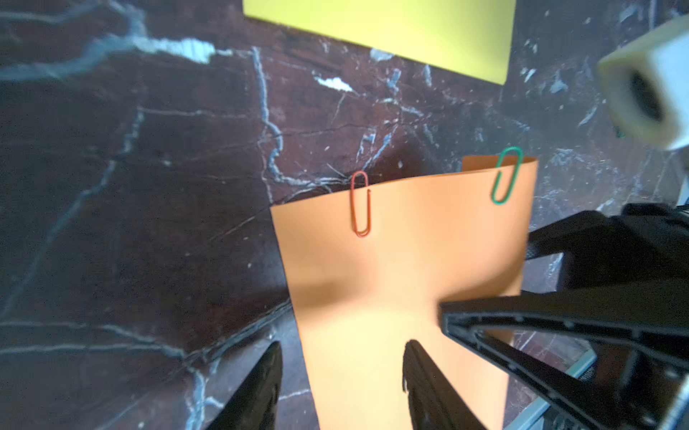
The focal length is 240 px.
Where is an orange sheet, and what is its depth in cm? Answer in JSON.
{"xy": [443, 248], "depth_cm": 11.1}
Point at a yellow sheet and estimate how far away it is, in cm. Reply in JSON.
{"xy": [455, 34], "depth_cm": 12.3}
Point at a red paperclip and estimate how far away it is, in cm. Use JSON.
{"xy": [360, 233], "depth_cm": 10.9}
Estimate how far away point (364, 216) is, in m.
0.11
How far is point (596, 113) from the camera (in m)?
0.21
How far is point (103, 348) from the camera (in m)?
0.08
